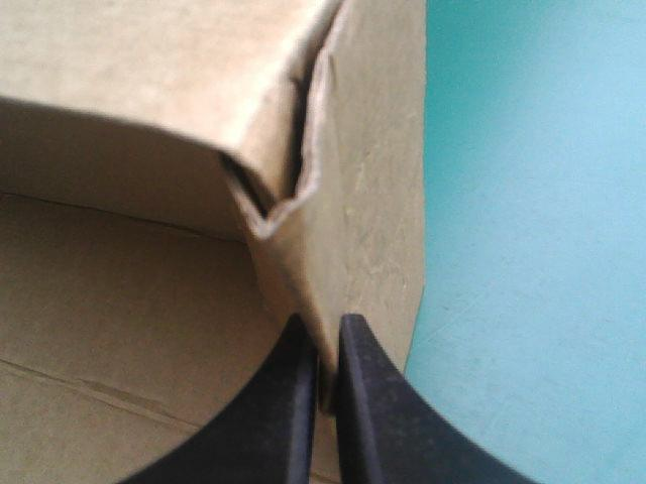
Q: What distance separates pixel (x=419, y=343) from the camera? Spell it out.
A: Twenty-four centimetres
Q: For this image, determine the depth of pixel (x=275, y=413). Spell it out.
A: Eight centimetres
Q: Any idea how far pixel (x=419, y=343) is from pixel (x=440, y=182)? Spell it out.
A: Ten centimetres
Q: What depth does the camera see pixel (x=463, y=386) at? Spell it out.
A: Twenty-three centimetres
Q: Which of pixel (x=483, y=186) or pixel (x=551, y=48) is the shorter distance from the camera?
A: Pixel (x=483, y=186)
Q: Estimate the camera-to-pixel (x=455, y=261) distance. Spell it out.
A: Twenty-six centimetres
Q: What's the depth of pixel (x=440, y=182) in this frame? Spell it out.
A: Thirty centimetres
